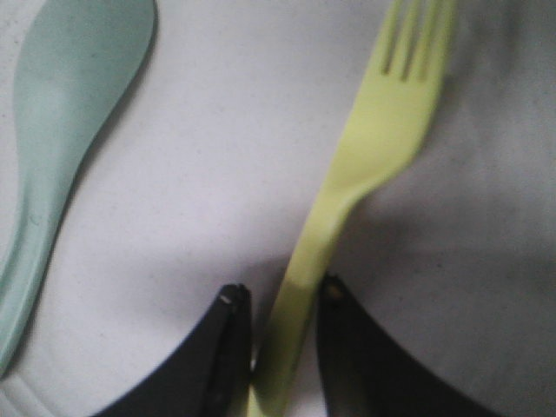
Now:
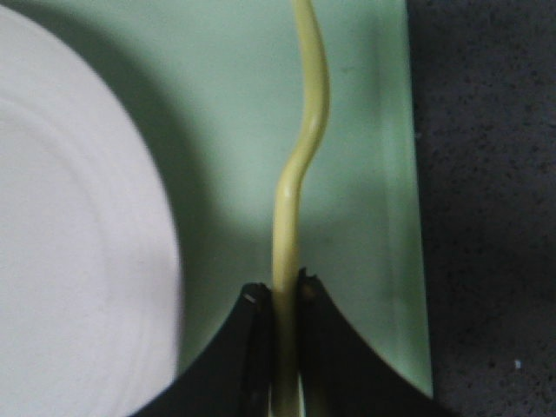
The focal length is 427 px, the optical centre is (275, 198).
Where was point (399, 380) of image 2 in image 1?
on the gripper
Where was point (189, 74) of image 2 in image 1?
out of view
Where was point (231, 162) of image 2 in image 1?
out of view
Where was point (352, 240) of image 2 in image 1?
out of view
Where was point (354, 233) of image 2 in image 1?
out of view
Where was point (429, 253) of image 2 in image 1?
out of view
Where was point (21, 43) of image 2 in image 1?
out of view
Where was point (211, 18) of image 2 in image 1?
out of view
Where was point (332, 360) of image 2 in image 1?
on the gripper
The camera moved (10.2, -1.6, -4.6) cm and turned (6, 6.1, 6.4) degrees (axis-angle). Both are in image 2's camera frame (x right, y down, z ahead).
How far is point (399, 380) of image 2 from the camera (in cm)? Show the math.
Match in image 1: it moves with the camera, so can't triangulate
Depth by eye ≈ 7.0 cm
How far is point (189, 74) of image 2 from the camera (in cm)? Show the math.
Match in image 1: out of view, so can't triangulate
Depth by eye ≈ 17.0 cm
